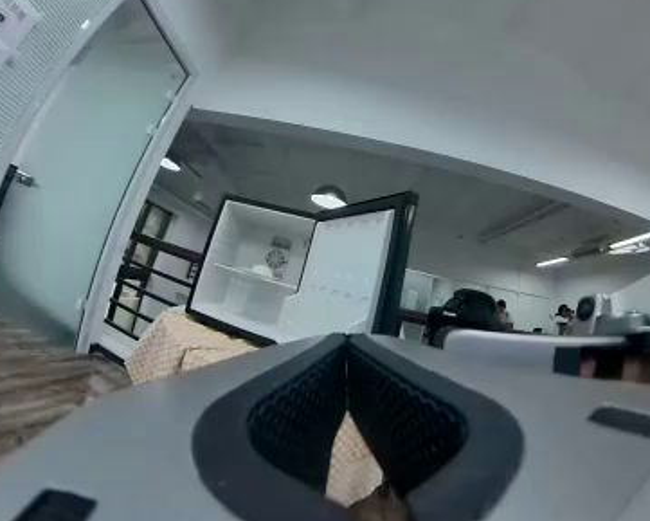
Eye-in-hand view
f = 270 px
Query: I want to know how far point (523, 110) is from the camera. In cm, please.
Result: 196.5 cm
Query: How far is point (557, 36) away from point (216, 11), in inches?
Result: 122.3 in
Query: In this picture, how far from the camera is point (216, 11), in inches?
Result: 65.7 in
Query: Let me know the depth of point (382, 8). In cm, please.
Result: 170.6 cm
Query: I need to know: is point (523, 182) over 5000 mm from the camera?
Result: No
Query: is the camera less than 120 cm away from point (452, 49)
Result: No
